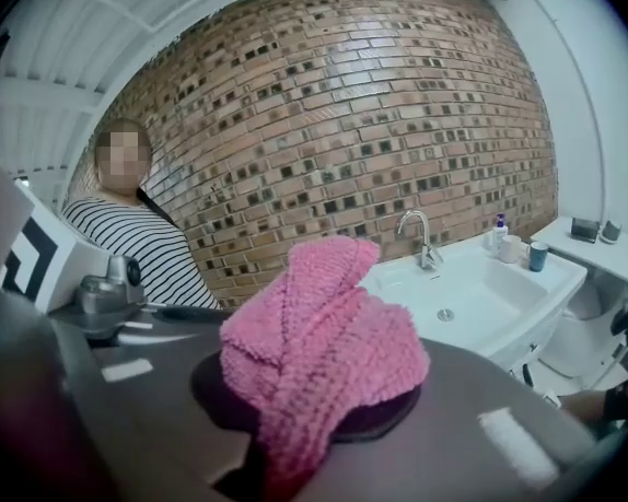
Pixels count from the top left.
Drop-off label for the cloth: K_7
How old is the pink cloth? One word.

Unknown

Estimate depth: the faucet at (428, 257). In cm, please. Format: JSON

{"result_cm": 58.4}

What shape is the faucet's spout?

The spout is curved, arching up and over like a hook.

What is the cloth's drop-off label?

The cloth's drop-off label is K_7.

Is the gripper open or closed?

Can't tell from this view.

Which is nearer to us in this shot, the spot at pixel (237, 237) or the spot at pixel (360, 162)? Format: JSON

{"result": "spot at pixel (360, 162)"}

